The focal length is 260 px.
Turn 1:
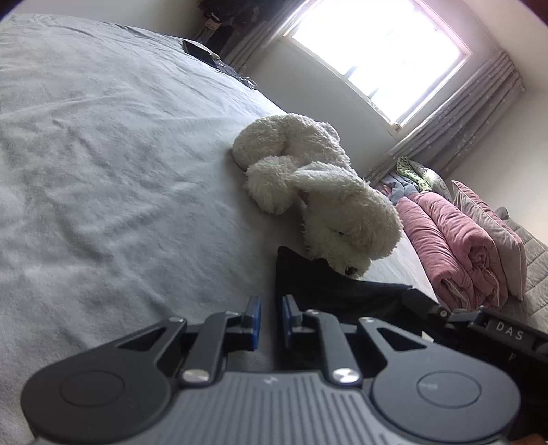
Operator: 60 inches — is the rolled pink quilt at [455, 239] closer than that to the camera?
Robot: Yes
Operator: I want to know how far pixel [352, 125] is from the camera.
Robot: About 80.1 inches
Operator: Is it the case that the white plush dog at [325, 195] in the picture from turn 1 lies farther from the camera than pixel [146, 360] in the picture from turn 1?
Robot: Yes
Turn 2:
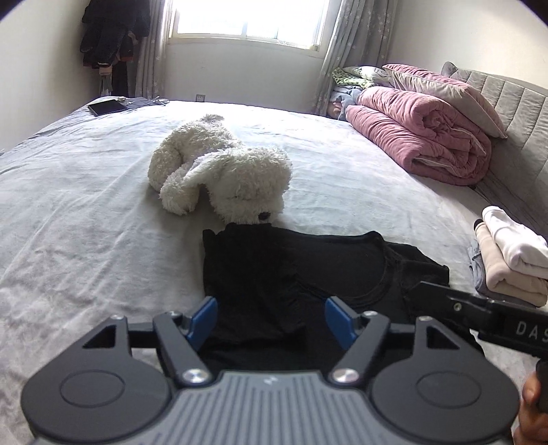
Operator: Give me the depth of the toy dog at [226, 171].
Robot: About 13.3 inches
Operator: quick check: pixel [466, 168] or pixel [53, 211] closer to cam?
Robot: Pixel [53, 211]
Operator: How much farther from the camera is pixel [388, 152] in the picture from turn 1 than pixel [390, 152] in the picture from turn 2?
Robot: 42.7 inches
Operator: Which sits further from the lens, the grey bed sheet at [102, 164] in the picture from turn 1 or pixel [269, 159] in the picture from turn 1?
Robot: Pixel [269, 159] in the picture from turn 1
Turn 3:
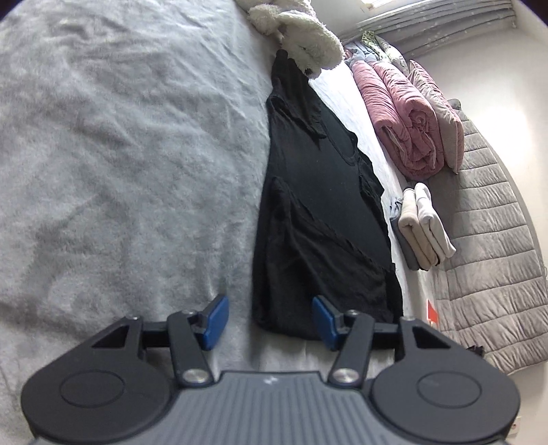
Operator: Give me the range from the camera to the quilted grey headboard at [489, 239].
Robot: About 35.1 inches
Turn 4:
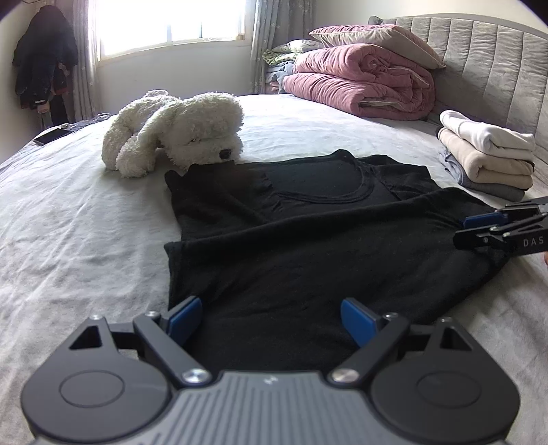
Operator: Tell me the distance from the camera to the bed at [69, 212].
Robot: About 10.0 inches
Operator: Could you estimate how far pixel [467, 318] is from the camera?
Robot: About 5.6 inches
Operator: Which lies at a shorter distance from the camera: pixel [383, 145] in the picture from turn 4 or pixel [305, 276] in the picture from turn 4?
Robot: Pixel [305, 276] in the picture from turn 4
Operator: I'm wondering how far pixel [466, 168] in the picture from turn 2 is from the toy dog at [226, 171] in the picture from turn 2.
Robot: About 39.9 inches
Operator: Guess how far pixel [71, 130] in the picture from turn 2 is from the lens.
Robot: About 27.1 inches
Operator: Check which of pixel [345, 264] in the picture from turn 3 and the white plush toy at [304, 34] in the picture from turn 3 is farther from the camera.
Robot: The white plush toy at [304, 34] in the picture from turn 3
